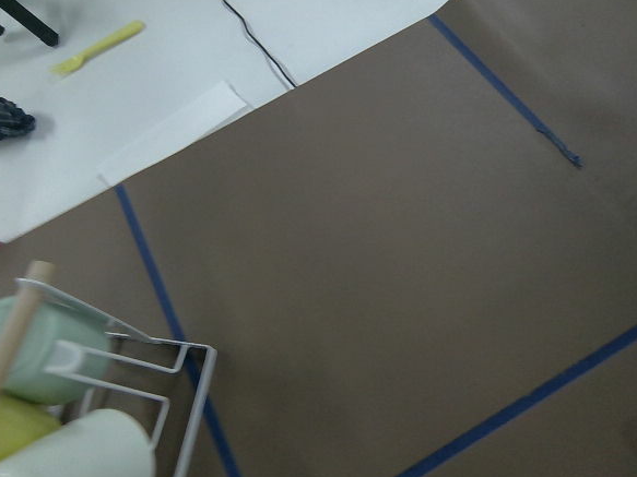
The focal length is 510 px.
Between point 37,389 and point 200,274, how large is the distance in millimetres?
204

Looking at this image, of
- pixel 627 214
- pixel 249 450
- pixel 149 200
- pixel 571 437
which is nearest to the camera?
pixel 571 437

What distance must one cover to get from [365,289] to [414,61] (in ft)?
0.900

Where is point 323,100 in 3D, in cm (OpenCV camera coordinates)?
(0.6, -15.3, 56.6)

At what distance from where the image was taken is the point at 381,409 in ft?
1.386

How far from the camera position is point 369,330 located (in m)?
0.451

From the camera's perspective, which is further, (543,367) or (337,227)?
(337,227)

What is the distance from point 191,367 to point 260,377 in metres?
0.065

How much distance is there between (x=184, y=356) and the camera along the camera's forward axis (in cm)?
46.6

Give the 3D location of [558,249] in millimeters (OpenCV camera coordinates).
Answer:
(215, 10, 453)

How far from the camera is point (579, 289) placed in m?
0.435

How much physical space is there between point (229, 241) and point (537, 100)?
34.5 cm

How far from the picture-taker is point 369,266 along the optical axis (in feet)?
1.561

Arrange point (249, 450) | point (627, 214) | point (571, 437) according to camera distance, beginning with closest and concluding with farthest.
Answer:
point (571, 437), point (249, 450), point (627, 214)

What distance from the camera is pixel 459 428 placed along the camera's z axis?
40.6 centimetres

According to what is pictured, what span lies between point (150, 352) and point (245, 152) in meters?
0.229

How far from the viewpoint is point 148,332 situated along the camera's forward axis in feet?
1.589

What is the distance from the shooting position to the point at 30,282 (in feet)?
0.997

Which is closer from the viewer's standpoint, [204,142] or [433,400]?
[433,400]

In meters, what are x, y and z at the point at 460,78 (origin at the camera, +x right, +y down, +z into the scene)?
(0.154, -0.174, 0.550)

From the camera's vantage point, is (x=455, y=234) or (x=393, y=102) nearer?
(x=455, y=234)

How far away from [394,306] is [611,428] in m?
0.192

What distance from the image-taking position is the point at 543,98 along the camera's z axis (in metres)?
0.520
